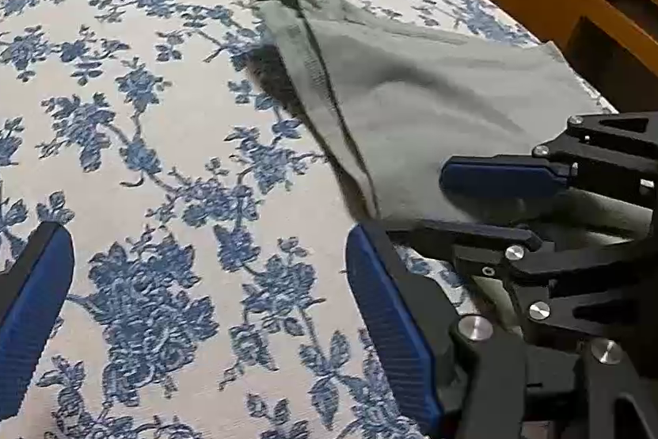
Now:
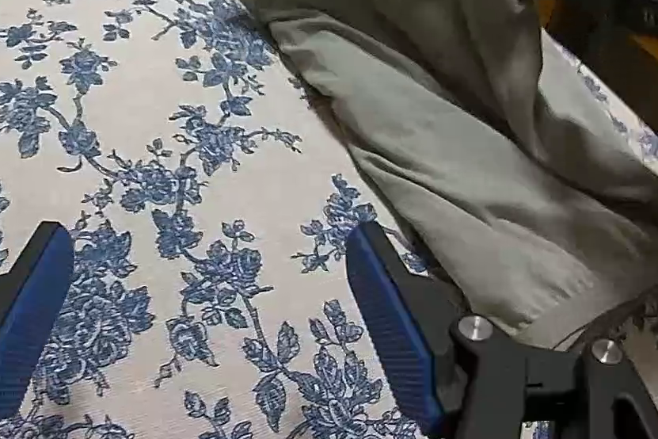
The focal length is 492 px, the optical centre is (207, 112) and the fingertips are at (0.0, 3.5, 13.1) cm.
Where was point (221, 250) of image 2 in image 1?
[278, 263]
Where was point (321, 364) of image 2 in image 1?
[369, 368]
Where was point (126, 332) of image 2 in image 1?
[192, 339]
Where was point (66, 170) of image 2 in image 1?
[128, 185]
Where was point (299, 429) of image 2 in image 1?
[350, 428]
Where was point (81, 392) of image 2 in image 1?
[150, 395]
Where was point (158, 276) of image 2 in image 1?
[221, 287]
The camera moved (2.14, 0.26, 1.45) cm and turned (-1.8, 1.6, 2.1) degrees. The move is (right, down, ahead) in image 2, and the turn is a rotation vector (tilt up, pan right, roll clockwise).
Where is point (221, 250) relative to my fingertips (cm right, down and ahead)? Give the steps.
Same point in image 1: (278, 263)
Lens distortion: small
Without the rotation = (278, 263) rotated by (1.8, -1.6, -2.1) degrees = (269, 243)
Shift in x = 269 - 221 = 48 px
Pixels from centre = 269 - 207 = 62 px
Depth = (focal length * move right - pixels from centre * move ahead) / shift = (492 * 2.14 - 62 * 1.45) / 48 = (1052.88 - 89.9) / 48 = 962.98 / 48 = 20.1 cm
Right of the camera = (x - centre x) * depth / focal length = (221 - 207) * 20.1 / 492 = 0.6 cm
Down from the camera = (y - centre y) * depth / focal length = (250 - 112) * 20.1 / 492 = 5.6 cm
Offset = (right, down, depth) - fingertips = (0.6, 5.6, 20.1) - (0.0, 3.5, 13.1) = (0.6, 2.1, 7.0) cm
Between the fingers? no
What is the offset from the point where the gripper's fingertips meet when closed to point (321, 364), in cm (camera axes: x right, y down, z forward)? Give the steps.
Same point in image 1: (369, 368)
Lens distortion: too large to triangulate
Depth ~ 15.6 cm
Right of the camera ~ 4.1 cm
Down from the camera ~ 9.0 cm
Offset = (right, down, depth) - fingertips = (4.1, 9.0, 15.6) - (0.0, 3.5, 13.1) = (4.1, 5.5, 2.5) cm
Between the fingers? no
